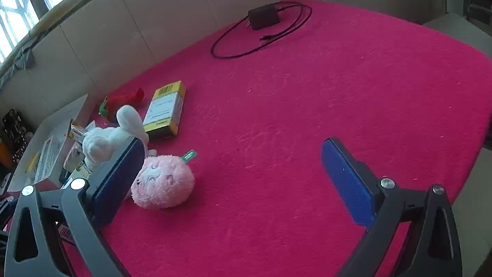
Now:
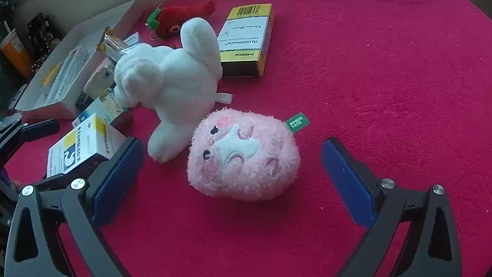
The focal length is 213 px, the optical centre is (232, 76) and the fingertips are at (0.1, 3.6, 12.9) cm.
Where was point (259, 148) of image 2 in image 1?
[161, 171]
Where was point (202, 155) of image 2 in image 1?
[136, 182]
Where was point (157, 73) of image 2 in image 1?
[107, 144]
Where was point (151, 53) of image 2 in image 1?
[102, 132]
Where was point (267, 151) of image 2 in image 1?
[165, 172]
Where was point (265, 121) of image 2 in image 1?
[166, 157]
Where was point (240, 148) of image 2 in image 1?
[152, 173]
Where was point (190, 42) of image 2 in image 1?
[123, 122]
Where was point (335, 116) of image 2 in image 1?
[221, 147]
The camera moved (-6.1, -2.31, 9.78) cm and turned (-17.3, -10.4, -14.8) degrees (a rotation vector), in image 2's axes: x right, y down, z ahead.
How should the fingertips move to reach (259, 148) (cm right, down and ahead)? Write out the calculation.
In image 1: (161, 171)
Lens distortion: too large to triangulate
Depth ≈ 11.1 cm
Right of the camera ≈ 1.5 cm
Down from the camera ≈ 3.9 cm
Offset = (right, down, depth) - fingertips = (1.5, 3.9, 11.1) - (0.1, 3.6, 12.9) = (1.4, 0.3, -1.8) cm
Would closing now pinch that exact spot? yes
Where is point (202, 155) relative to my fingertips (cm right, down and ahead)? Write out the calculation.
In image 1: (136, 182)
Lens distortion: too large to triangulate
Depth ≈ 12.1 cm
Right of the camera ≈ -1.8 cm
Down from the camera ≈ 4.7 cm
Offset = (right, down, depth) - fingertips = (-1.8, 4.7, 12.1) - (0.1, 3.6, 12.9) = (-1.9, 1.1, -0.8) cm
Would closing now pinch that exact spot? yes
